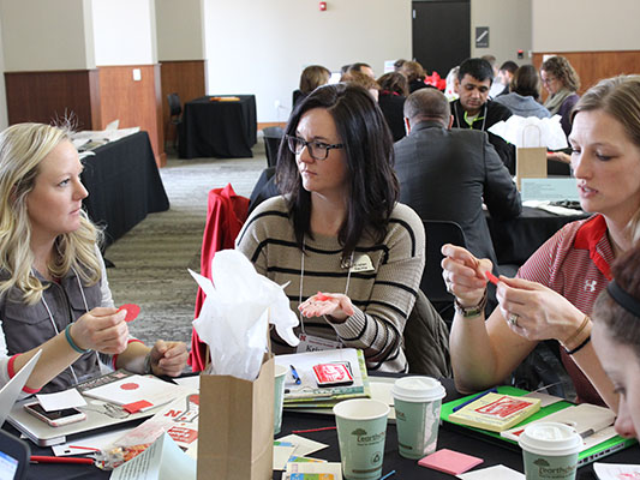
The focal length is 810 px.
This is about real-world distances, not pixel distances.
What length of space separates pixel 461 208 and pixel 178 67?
10186mm

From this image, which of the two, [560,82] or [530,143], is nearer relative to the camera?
[530,143]

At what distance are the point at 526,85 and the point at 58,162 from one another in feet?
17.6

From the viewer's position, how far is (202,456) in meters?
1.16

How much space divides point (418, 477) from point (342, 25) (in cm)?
1440

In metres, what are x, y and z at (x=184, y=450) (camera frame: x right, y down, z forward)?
(-0.25, 0.38, 1.46)

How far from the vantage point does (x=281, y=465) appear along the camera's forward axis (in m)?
1.40

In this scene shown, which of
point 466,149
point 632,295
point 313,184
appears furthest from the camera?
point 466,149

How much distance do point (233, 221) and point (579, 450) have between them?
2073 millimetres

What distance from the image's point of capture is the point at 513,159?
16.8 feet

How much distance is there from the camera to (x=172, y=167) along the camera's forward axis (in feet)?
36.7

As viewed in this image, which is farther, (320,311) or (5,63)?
(5,63)

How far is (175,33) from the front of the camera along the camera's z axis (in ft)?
41.8

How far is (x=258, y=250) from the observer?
7.71 ft

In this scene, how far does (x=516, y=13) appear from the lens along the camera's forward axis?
14726 millimetres

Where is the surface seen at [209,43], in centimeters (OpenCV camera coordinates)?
(-214, -380, 1561)

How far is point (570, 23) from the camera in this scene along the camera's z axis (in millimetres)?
13327

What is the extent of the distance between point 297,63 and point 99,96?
766 cm

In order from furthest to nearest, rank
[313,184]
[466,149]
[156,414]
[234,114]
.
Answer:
1. [234,114]
2. [466,149]
3. [313,184]
4. [156,414]

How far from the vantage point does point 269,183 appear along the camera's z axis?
3.64m

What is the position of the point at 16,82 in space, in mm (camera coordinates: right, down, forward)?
(-2967, -1542, 7893)

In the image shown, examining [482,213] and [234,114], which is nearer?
[482,213]

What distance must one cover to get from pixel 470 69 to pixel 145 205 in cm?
364
